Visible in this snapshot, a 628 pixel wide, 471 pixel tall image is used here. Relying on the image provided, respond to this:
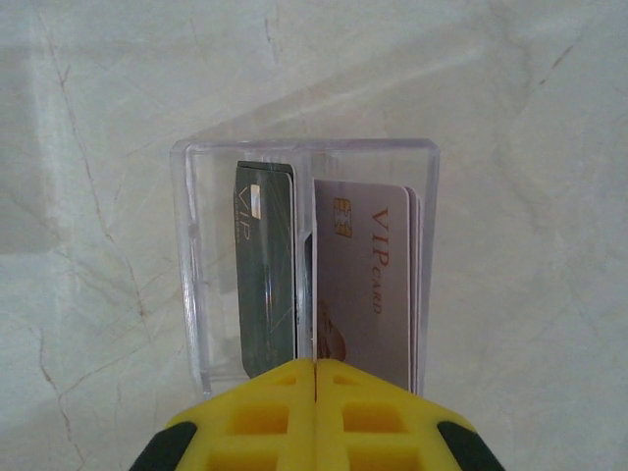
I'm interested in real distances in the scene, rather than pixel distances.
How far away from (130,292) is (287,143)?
3.60 inches

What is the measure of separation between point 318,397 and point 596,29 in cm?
17.3

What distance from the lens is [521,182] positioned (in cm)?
16.0

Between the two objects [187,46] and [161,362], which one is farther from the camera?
[161,362]

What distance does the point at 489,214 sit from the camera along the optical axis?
16.3 cm

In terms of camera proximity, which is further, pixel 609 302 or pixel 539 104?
pixel 609 302

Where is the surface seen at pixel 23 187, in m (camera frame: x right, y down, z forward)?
(-0.114, -0.020, 0.152)

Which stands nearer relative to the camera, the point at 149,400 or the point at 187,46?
the point at 187,46

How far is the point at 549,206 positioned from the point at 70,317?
211 mm

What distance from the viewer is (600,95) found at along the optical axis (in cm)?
15.3

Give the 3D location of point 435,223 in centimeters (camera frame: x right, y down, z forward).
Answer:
(5.3, -0.6, 16.2)

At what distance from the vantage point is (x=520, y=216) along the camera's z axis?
0.163 meters

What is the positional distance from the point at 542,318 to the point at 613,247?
43 millimetres

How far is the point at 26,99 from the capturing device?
0.477 ft

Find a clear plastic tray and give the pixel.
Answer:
(304, 145)

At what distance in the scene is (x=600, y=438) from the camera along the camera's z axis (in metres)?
0.190

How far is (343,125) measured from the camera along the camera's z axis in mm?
152

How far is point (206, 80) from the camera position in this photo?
14.6 centimetres
